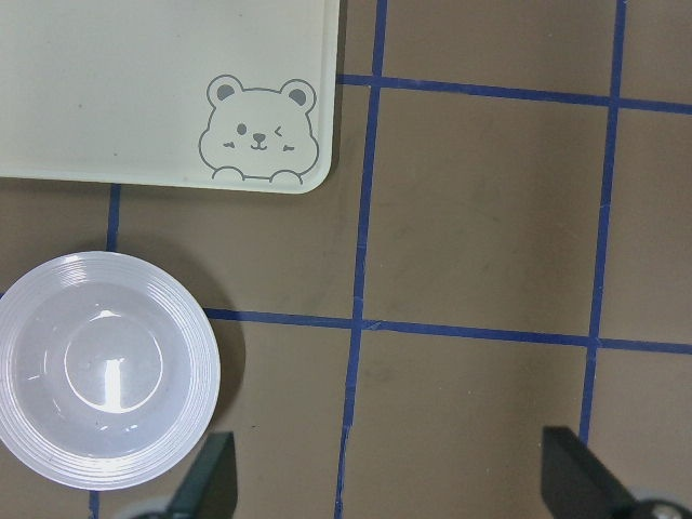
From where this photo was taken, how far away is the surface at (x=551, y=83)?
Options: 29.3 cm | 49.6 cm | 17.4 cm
49.6 cm
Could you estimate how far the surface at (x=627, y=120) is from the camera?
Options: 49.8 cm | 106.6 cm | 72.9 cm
49.8 cm
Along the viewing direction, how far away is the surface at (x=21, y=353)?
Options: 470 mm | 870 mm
470 mm
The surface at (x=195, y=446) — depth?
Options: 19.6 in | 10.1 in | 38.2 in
19.6 in
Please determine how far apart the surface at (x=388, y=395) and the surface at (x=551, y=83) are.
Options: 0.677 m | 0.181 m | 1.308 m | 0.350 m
0.350 m
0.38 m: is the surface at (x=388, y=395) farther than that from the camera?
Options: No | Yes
Yes
